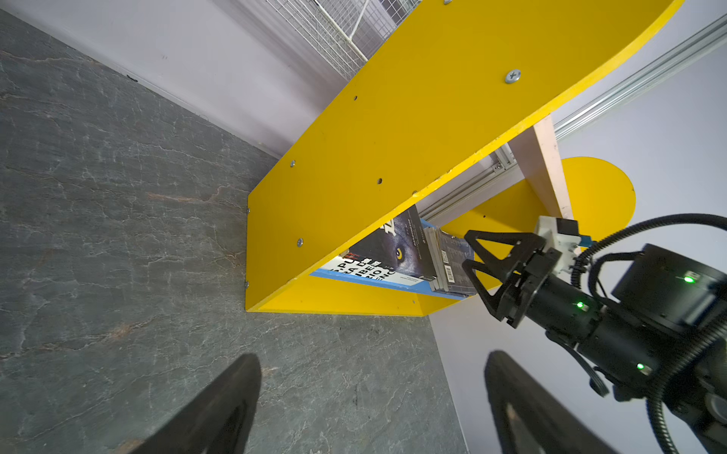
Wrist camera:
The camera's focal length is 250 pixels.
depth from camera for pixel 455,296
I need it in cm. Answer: 60.2 centimetres
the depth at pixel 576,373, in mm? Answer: 573 millimetres
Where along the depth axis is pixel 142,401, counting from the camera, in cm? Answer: 25.3 centimetres
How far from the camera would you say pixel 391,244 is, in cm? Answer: 37.4 centimetres
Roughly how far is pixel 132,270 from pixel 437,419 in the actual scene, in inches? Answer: 24.9 inches
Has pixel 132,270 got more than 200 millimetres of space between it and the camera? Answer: yes
